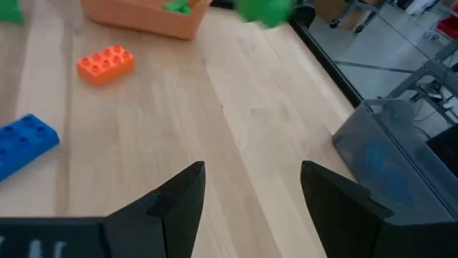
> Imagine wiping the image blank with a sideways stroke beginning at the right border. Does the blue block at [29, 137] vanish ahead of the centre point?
no
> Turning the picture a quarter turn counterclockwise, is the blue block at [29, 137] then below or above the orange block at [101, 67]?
below
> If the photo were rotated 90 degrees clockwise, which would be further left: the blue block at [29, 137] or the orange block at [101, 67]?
the blue block
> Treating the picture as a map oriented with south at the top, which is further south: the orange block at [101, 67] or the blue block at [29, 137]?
the orange block
